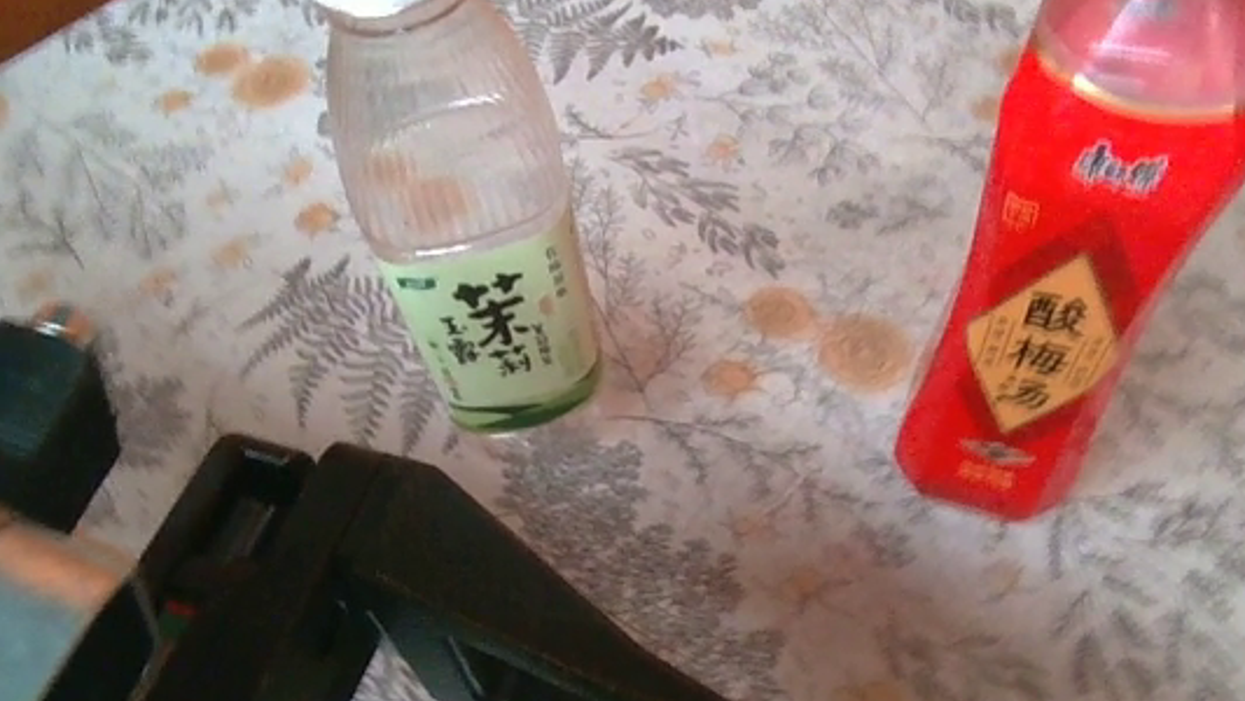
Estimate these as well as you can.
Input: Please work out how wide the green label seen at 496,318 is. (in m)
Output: 0.055 m.
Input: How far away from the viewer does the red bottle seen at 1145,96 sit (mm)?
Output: 181 mm.
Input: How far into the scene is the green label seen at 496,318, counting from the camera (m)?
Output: 0.275 m.
